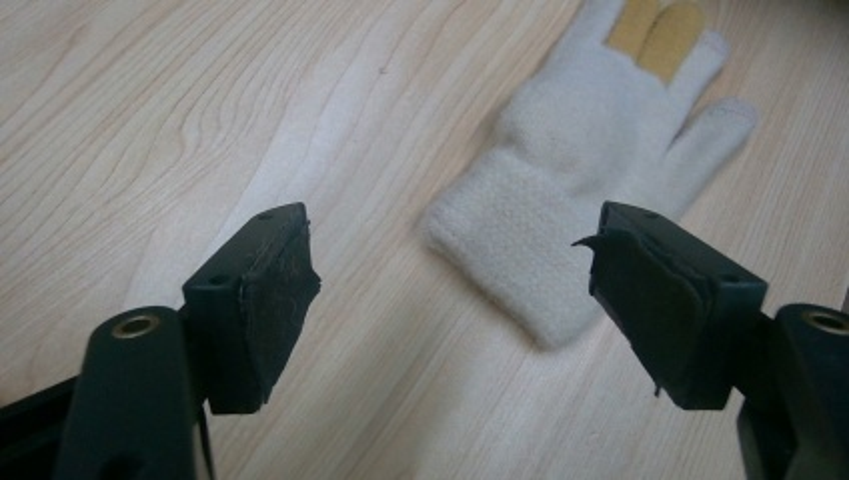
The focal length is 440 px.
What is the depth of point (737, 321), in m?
0.070
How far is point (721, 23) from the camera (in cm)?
24.6
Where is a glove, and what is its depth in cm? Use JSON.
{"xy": [593, 145], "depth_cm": 18.0}
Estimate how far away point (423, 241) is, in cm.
18.3
